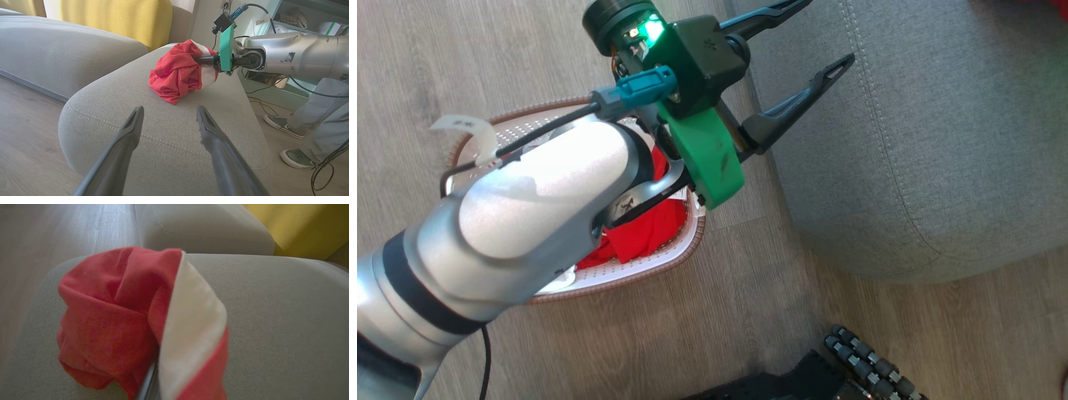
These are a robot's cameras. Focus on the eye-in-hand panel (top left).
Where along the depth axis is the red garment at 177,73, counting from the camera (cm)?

31.7 cm.

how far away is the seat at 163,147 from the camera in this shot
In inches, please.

Around 10.8 in.

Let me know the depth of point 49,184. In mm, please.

Looks like 432 mm.

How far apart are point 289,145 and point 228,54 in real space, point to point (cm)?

Straight line: 98.5 cm.

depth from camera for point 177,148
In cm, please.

Point 177,148 sits about 27.3 cm away.

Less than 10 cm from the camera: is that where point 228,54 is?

Nope

